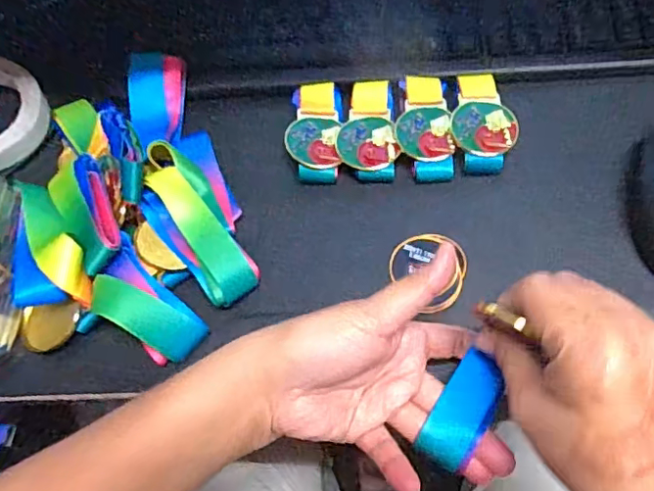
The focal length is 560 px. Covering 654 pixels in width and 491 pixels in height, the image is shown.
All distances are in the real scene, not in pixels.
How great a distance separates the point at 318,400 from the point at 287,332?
0.134 ft

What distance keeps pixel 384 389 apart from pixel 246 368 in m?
0.078

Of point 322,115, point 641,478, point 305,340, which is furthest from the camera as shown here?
point 322,115

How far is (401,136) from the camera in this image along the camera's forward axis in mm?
406

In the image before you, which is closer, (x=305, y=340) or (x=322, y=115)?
(x=305, y=340)

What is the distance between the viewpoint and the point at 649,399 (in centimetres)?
20.2

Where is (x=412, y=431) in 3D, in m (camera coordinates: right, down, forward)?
(0.046, 0.101, 0.293)

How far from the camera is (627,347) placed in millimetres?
205

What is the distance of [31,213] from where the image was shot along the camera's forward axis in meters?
0.393

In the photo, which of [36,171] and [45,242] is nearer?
[45,242]

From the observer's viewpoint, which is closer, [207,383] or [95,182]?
[207,383]

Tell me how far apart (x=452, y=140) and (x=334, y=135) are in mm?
87

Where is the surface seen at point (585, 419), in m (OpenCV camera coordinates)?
(0.103, 0.069, 0.208)

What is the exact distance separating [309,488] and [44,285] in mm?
306

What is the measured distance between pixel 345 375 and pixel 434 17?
0.322 m

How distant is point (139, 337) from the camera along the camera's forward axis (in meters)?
0.354

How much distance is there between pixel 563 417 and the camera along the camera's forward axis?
217 mm

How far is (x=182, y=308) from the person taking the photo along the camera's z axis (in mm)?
369

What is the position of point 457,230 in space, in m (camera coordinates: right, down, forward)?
(0.100, -0.011, 0.420)

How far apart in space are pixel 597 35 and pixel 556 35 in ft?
0.107

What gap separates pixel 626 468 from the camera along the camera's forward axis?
0.664 feet

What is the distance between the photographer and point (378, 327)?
0.271 m

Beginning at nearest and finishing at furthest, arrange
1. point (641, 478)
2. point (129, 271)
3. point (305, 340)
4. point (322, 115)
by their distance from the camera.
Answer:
point (641, 478) < point (305, 340) < point (129, 271) < point (322, 115)
